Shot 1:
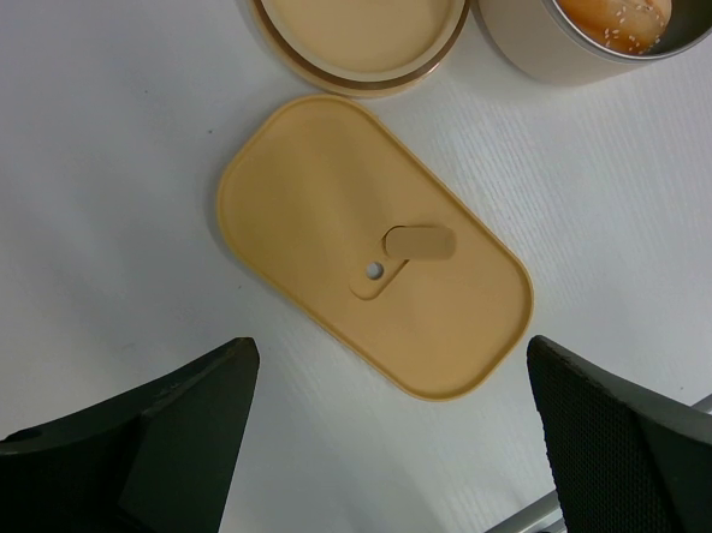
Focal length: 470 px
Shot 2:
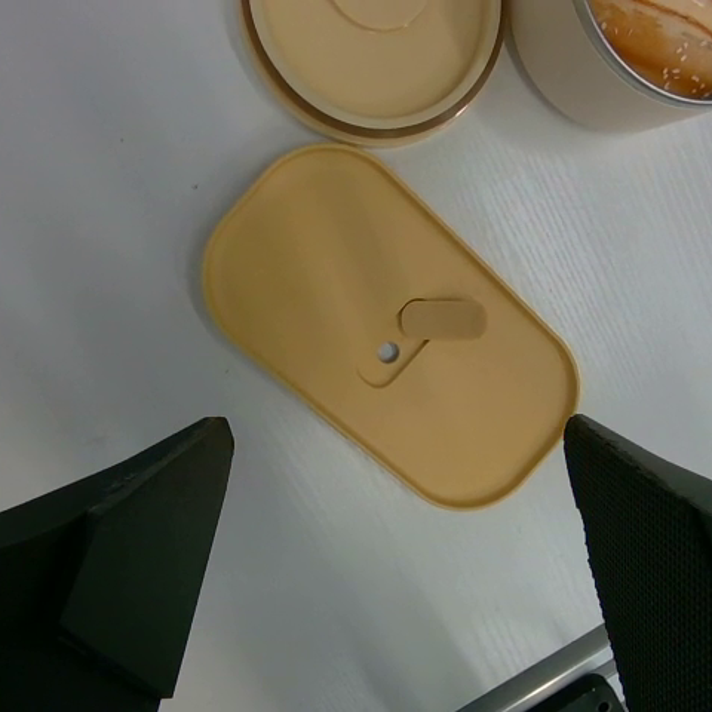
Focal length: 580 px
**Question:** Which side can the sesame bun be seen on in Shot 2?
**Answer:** right

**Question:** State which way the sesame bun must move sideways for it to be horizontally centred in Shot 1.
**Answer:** left

